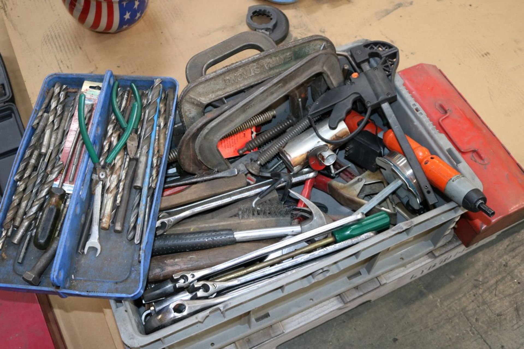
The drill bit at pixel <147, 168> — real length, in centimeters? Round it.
about 25 centimeters
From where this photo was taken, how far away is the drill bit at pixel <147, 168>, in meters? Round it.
about 1.12 meters
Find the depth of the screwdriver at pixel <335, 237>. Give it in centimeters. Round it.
about 115 centimeters
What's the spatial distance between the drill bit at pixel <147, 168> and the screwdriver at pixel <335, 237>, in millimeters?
about 311 millimeters
